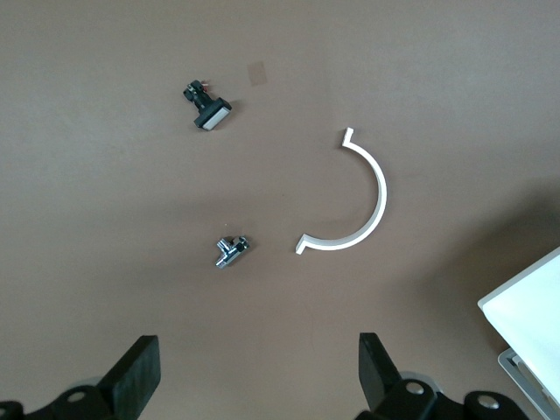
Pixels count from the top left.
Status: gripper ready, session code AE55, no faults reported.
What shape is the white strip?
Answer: It is a curved arc, like a half circle, with a short bent tab at each end.
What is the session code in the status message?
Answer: AE55
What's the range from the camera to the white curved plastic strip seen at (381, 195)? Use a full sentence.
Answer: Relative to the camera, the white curved plastic strip seen at (381, 195) sits at a depth of 47.3 centimetres.
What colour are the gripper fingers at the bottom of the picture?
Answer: Black
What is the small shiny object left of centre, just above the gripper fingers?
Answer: A metal T-shaped fitting
